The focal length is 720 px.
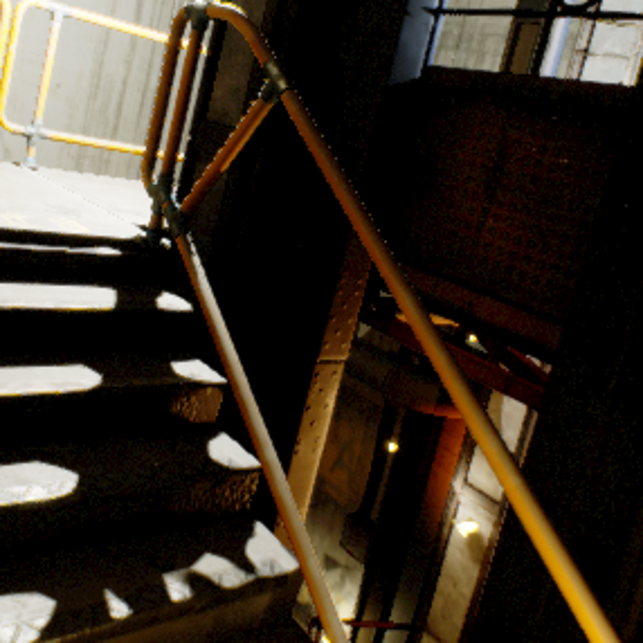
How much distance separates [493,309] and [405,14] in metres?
1.57

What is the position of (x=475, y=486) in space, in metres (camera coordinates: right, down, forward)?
(1.47, 1.56, 7.81)

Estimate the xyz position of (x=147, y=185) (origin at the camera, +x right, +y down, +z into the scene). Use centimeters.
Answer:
(-99, -78, 390)

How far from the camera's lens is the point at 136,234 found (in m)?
4.05

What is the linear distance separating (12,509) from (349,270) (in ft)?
6.85

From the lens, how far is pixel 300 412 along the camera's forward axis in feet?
13.6

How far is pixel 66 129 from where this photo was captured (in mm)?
9561

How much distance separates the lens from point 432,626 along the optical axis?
8.23 metres

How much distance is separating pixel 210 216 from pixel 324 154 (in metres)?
1.47

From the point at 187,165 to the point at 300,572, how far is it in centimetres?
237

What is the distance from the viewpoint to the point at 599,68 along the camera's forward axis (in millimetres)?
6708

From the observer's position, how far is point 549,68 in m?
5.96

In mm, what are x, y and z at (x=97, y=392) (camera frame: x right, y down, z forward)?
(-990, 289, 3132)

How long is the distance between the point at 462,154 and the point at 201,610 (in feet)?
8.02

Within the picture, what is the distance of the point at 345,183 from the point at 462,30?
9054mm

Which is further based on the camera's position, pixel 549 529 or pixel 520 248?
pixel 520 248

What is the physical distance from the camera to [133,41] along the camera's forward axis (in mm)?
9737

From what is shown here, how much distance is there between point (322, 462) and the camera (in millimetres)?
13004

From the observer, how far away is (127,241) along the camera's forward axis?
392 centimetres
